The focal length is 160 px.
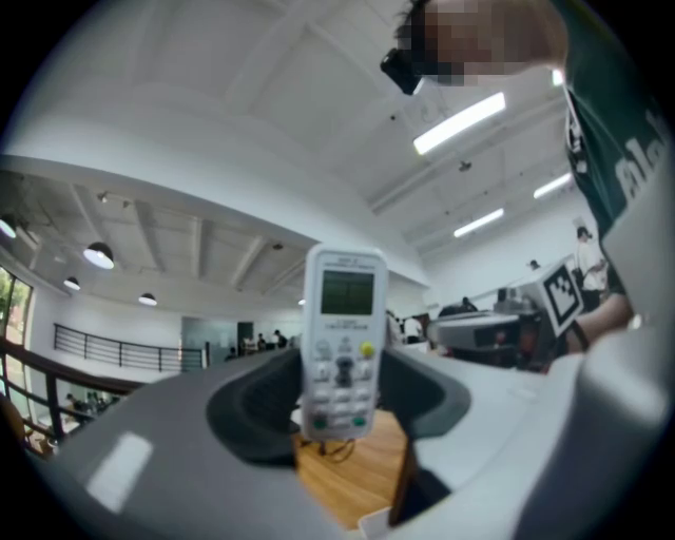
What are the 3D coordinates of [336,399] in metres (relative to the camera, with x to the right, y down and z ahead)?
(-0.001, 0.085, 0.089)

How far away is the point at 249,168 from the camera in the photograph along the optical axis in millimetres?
1258

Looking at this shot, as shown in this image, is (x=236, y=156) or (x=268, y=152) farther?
(x=268, y=152)

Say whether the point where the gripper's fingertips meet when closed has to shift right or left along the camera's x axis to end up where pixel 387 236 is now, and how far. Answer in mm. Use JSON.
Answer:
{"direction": "right", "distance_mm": 993}

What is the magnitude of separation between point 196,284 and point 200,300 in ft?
2.05

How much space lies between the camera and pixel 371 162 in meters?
2.33

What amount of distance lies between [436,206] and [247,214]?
3851mm

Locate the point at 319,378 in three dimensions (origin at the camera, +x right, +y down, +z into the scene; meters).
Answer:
(-0.012, 0.068, 0.089)

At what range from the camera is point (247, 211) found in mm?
1100

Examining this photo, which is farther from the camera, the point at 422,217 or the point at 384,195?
the point at 422,217

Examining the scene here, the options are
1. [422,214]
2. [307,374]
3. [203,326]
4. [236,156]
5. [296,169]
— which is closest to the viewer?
[307,374]

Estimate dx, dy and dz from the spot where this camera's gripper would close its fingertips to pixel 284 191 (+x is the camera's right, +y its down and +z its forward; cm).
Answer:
(-56.6, -87.5, 138.3)

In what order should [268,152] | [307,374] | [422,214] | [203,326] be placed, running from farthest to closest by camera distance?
[203,326] → [422,214] → [268,152] → [307,374]

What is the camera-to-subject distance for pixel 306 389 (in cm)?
8.7

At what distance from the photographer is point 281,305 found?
734.3 cm

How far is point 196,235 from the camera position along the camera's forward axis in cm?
301.0

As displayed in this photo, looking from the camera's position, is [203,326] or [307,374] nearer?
[307,374]

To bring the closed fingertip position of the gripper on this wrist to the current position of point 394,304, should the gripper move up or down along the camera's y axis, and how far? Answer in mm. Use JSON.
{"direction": "down", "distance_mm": 1107}

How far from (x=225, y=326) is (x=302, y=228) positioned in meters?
6.91

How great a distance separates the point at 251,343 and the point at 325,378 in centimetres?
721.7

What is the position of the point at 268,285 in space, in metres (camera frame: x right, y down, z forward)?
(-2.872, 0.589, 6.197)

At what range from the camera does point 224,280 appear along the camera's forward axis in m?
5.45

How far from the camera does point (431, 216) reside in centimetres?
357.0

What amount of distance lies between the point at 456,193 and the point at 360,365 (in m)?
4.25

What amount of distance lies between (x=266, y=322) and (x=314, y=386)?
758.3 cm

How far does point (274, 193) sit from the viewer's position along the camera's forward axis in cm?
138.0

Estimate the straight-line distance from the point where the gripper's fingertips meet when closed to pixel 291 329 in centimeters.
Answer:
800.4
